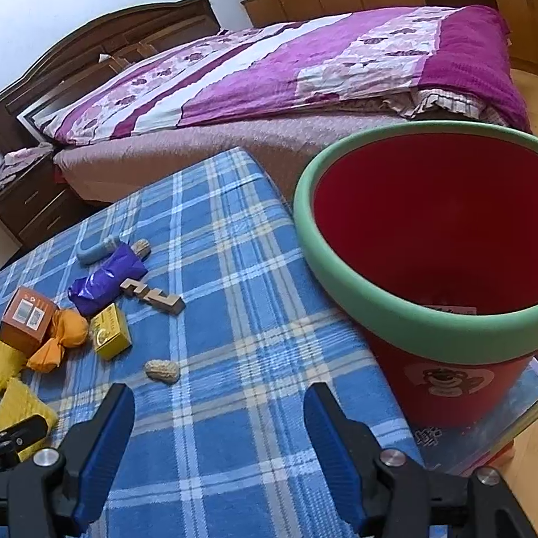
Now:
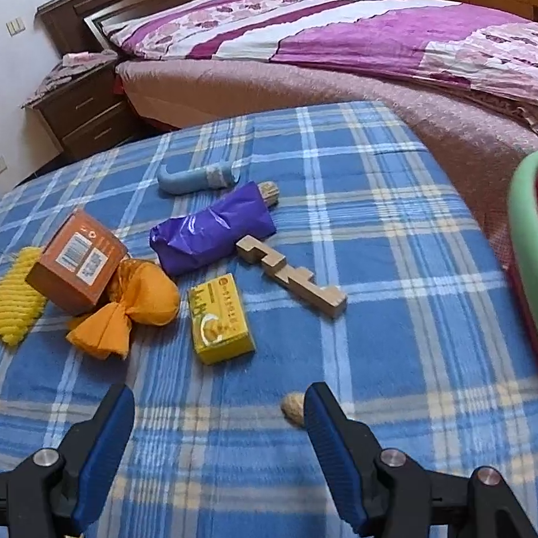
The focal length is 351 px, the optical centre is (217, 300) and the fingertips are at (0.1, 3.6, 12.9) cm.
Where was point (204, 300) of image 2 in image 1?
[99, 322]
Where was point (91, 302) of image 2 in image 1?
[38, 341]
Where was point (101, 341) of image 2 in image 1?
[45, 360]
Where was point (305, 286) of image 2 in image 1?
[157, 299]
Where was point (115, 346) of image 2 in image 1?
[53, 360]
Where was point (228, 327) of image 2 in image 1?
[110, 333]
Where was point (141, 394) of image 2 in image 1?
[73, 388]
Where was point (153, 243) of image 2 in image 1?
[70, 297]
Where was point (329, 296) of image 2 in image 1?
[170, 301]
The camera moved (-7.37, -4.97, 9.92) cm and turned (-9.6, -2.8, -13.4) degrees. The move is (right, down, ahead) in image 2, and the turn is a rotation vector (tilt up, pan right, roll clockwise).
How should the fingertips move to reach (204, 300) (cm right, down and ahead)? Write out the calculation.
In image 1: (99, 322)
Lens distortion: too large to triangulate
Estimated depth ≈ 18.0 cm
Right of the camera = (x - centre x) · depth / focal length = (204 - 217) · 18.0 / 351 = -0.7 cm
Down from the camera = (y - centre y) · depth / focal length = (300 - 300) · 18.0 / 351 = 0.0 cm
From the fingertips = (right, down, depth) - fingertips = (-0.7, 0.0, 18.0) - (0.1, 3.6, 12.9) = (-0.8, -3.6, 5.1) cm
Between the fingers? no
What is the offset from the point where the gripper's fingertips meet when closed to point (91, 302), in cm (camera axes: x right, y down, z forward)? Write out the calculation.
In image 1: (38, 341)
Lens distortion: noticeable, but triangulation still works here
Without the rotation = (38, 341) rotated by (9.6, 2.8, 13.4) degrees = (61, 242)
Shift in y = 242 - 302 = -60 px
Pixels from centre = 242 - 300 = -58 px
Depth = (focal length · move down - pixels from centre · move ahead) / shift = (351 · (-4.97) - (-58) · 9.92) / (-60) = (-1744.47 - (-575.36)) / (-60) = -1169.11 / (-60) = 19.5 cm
Right of the camera ≈ -7.4 cm
Down from the camera ≈ 0.1 cm
From the fingertips = (right, down, depth) - fingertips = (-7.4, 0.1, 19.5) - (0.1, 3.6, 12.9) = (-7.5, -3.5, 6.6) cm
Between the fingers? no
